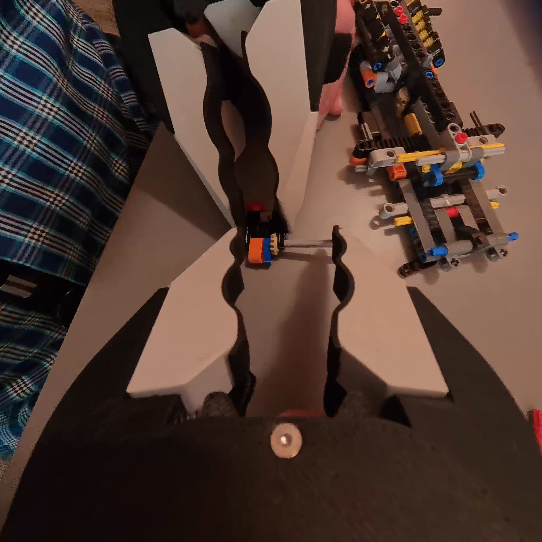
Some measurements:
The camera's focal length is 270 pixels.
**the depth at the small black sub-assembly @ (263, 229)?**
6.2 in or so.

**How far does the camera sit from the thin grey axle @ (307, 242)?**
That's 6.3 in.

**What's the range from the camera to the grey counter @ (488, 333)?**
I'd say 5.9 in.

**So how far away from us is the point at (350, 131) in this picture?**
About 7.2 in from the camera.

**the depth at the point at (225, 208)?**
Roughly 5.8 in from the viewpoint.

